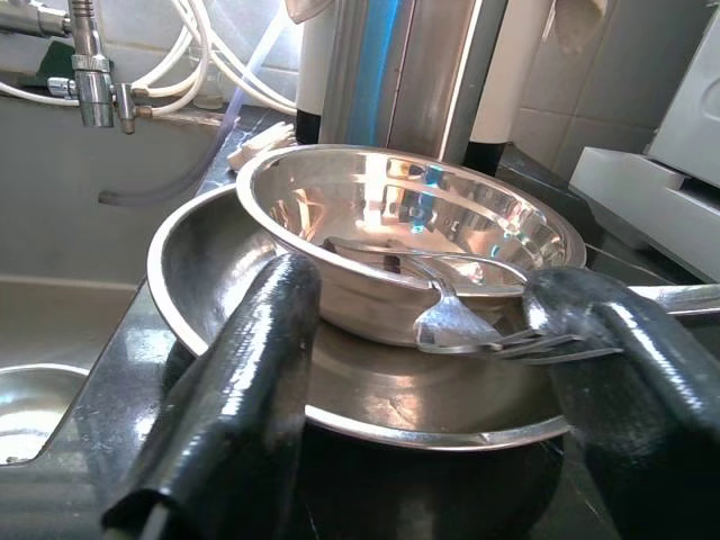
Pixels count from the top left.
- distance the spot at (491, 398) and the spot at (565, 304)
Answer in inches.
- ~3.6 in
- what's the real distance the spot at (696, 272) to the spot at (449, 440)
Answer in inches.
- ~14.6 in
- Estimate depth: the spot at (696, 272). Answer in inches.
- ~14.6 in
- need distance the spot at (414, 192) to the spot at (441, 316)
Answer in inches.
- ~4.9 in
